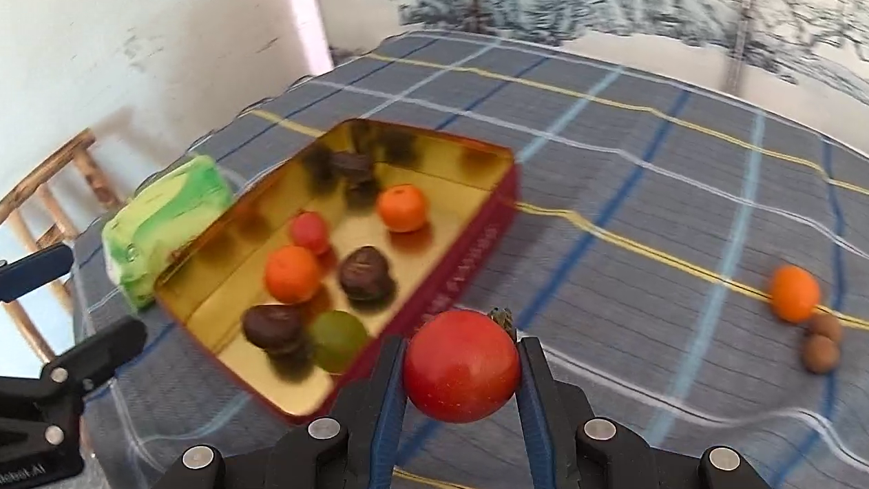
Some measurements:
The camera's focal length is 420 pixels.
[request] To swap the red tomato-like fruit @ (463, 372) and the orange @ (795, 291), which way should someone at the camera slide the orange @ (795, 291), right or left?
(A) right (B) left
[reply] (B) left
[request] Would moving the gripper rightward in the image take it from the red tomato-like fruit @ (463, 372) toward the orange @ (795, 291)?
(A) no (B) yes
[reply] (B) yes
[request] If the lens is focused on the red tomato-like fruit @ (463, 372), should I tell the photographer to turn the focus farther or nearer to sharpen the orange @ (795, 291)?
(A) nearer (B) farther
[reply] (B) farther
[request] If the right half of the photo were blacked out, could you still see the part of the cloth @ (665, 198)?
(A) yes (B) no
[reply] (B) no
